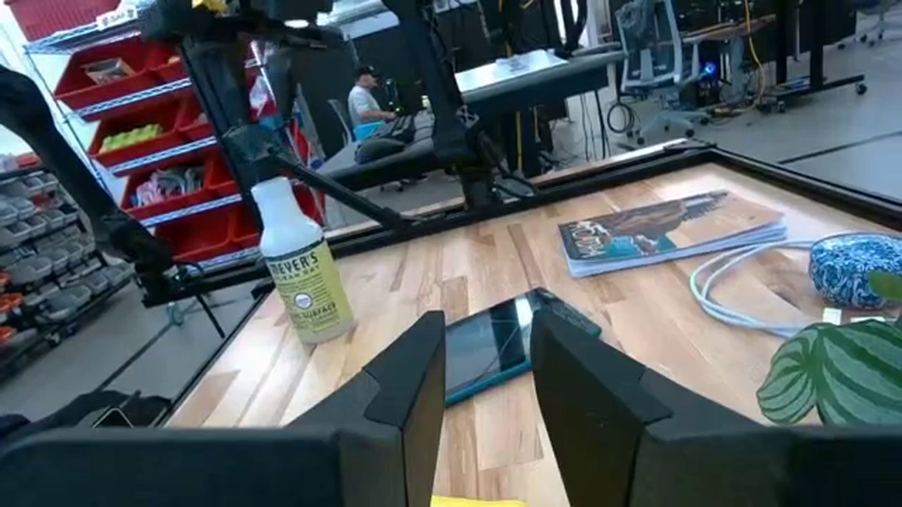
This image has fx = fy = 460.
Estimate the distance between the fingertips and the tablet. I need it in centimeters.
~32.8 centimetres
